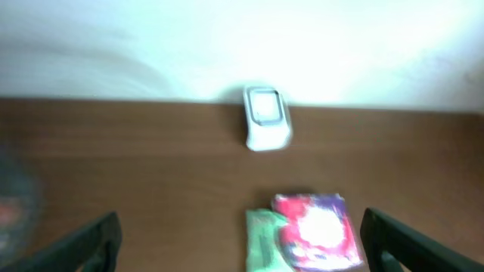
1. The green sachet at pixel 259,222: left or right of the hand?
right
2. Along the approach axis, how far is the green sachet at pixel 259,222 ahead of the jaws? [cm]
25.2
